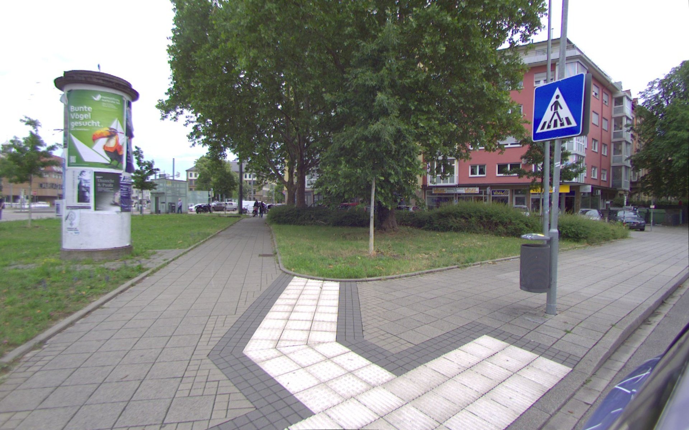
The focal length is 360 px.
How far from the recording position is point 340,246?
11.3m

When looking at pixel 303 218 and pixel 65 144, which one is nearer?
pixel 65 144

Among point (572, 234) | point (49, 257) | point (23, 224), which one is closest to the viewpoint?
point (49, 257)

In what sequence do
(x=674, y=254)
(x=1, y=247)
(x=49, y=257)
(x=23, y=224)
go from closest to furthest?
(x=49, y=257) < (x=1, y=247) < (x=674, y=254) < (x=23, y=224)

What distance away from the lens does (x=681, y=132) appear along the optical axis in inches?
1155

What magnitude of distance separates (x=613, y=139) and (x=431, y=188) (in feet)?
76.4

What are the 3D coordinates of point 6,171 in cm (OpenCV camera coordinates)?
(-1676, -194, 1791)

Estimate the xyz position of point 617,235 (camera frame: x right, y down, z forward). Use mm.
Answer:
(14579, 1243, 18751)

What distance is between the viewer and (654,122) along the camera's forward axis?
36607 mm

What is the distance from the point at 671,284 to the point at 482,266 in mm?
3490

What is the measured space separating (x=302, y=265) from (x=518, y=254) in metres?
6.60

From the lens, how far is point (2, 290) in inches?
214

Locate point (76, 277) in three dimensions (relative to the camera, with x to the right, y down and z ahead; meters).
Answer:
(-4.65, 1.13, 6.29)

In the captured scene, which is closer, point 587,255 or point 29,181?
point 587,255

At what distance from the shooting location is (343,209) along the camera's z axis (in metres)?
23.9

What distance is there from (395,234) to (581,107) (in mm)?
12079

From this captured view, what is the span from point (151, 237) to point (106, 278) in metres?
8.46

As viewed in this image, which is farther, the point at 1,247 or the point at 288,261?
the point at 1,247

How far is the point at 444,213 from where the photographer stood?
731 inches

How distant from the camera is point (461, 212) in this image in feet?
59.4

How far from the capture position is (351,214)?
69.8 ft

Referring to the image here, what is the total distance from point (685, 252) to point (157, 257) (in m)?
17.5

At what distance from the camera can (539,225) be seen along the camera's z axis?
53.9 feet
